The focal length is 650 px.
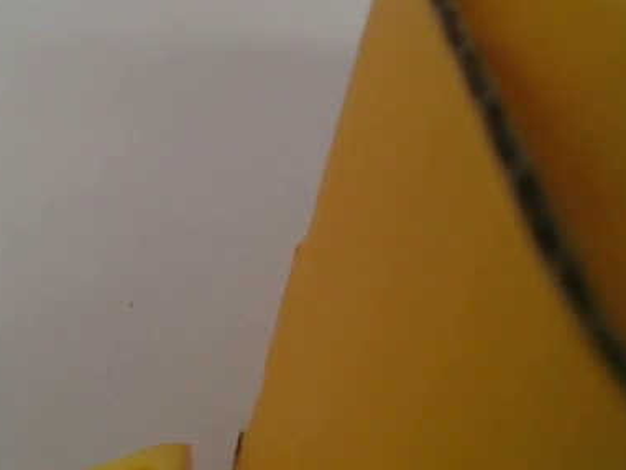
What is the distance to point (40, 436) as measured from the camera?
0.356 ft

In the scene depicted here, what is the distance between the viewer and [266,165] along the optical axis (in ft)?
0.47

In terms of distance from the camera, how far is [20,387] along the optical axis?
0.11m

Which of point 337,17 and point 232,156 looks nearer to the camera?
point 232,156

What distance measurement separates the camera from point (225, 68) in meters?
0.15

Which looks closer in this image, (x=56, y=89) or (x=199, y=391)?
(x=199, y=391)

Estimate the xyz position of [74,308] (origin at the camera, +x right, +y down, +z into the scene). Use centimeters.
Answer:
(-4.6, 1.4, 12.0)

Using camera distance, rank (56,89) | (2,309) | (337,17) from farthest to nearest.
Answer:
(337,17), (56,89), (2,309)

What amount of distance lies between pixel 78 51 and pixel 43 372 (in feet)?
0.25

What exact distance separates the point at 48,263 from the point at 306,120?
6.7 cm

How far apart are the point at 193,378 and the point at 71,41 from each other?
86mm

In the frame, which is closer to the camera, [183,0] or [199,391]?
[199,391]

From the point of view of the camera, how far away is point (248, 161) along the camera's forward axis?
0.14m

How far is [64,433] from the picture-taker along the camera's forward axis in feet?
0.36

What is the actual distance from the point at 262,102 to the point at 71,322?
0.07 meters

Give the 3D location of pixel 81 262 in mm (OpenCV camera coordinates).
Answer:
(-46, 5, 124)

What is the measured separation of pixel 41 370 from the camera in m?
0.11

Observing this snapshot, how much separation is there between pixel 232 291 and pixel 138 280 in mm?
19

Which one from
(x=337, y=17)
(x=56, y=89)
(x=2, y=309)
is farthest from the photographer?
(x=337, y=17)

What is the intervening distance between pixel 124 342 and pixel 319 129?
0.220 feet

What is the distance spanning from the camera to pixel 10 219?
0.410ft

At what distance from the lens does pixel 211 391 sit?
0.12 m

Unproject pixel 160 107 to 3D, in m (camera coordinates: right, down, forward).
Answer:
(-0.035, -0.029, 0.145)
